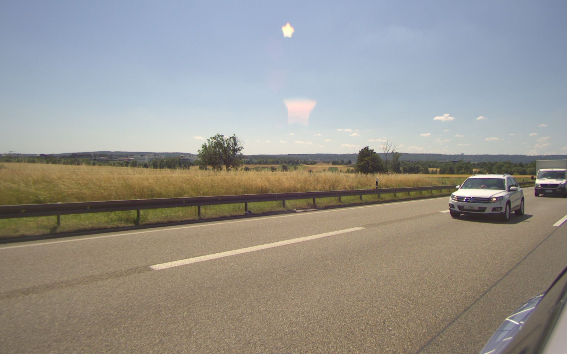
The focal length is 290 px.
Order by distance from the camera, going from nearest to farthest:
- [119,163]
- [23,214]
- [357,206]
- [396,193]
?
[23,214]
[357,206]
[119,163]
[396,193]

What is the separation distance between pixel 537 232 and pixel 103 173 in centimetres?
1488

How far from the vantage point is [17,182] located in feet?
39.0

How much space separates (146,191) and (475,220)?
1260 centimetres

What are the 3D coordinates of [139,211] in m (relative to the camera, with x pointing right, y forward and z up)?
(-4.77, 9.98, -1.22)

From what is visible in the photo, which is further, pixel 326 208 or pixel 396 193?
pixel 396 193

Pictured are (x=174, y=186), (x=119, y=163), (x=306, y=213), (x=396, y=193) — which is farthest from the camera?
(x=396, y=193)

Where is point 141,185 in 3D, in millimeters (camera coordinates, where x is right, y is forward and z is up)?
(-5784, 12222, -457)

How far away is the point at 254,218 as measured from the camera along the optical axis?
10498 mm

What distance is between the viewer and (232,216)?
1052 centimetres

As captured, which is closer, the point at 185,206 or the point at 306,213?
the point at 185,206

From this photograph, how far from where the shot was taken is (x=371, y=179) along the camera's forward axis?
24598 millimetres

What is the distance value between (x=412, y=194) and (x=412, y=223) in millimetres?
12457

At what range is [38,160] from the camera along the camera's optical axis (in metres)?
13.3

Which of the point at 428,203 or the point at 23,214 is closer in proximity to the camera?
the point at 23,214

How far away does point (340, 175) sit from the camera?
79.0 feet

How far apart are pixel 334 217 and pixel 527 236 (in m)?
5.32

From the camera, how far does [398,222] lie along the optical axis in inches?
373

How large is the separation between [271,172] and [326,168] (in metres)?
5.73

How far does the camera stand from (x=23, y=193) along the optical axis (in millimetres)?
9779

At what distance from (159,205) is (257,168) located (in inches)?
491

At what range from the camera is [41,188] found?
10675 millimetres

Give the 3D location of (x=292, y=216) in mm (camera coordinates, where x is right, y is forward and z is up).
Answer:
(474, 10979, -1545)
